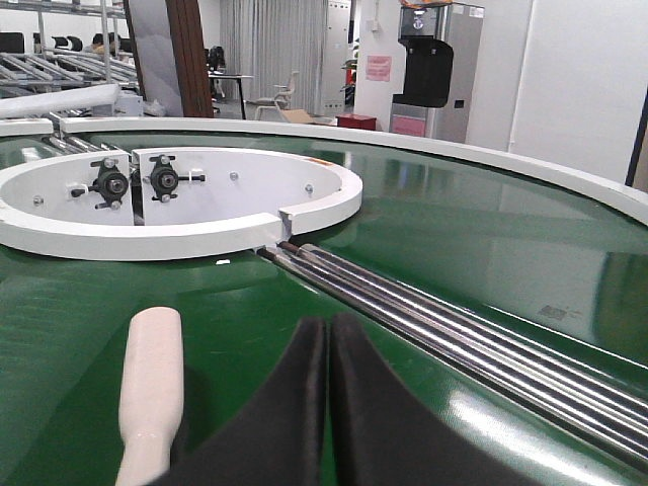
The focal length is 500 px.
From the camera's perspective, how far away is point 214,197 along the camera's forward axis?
1170 mm

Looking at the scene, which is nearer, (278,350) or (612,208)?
(278,350)

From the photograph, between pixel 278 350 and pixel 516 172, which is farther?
pixel 516 172

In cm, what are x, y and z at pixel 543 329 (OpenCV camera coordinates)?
(22.6, 10.5, 51.9)

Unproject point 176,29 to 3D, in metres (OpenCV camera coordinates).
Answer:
(-0.568, -0.765, 1.952)

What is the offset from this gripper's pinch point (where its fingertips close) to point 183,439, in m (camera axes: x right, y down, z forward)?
(-0.095, 0.115, 0.223)

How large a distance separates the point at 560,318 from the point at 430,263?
179mm

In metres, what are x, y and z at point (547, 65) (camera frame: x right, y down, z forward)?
(1.448, -1.050, 3.269)

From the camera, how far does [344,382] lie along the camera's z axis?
8.8cm

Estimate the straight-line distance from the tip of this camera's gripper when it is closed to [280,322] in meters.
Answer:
0.390

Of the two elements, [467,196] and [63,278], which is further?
[467,196]

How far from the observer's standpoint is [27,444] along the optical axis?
33.6 centimetres

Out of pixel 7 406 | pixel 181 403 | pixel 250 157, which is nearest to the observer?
pixel 181 403

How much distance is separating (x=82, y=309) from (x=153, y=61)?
193.6 centimetres

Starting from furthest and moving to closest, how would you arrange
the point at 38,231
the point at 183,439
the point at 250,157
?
the point at 250,157, the point at 38,231, the point at 183,439

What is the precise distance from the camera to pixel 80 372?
412mm

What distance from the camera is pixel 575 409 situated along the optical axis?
39.7 centimetres

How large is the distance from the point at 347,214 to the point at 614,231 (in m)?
0.445

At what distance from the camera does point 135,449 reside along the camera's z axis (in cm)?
25.5

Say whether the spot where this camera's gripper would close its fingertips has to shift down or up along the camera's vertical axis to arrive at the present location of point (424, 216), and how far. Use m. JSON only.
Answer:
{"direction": "up", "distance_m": 0.049}

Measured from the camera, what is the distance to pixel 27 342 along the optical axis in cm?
44.7

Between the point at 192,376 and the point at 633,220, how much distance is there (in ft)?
2.771

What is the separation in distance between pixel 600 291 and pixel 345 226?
37.0 centimetres

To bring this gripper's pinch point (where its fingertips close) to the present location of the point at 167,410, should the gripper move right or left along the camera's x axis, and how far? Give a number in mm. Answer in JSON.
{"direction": "left", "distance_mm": 89}

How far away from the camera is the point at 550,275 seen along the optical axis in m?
0.651

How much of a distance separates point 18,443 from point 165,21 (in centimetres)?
193.5

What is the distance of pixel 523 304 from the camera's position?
0.574 meters
